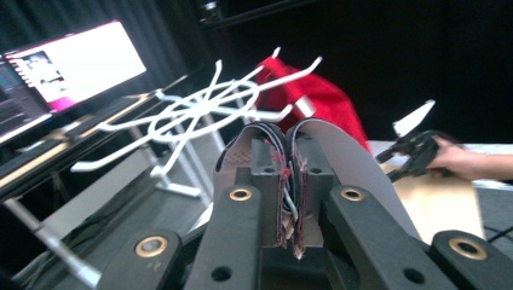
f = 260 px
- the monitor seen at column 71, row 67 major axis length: 60.8 cm
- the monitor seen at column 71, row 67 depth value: 143.6 cm
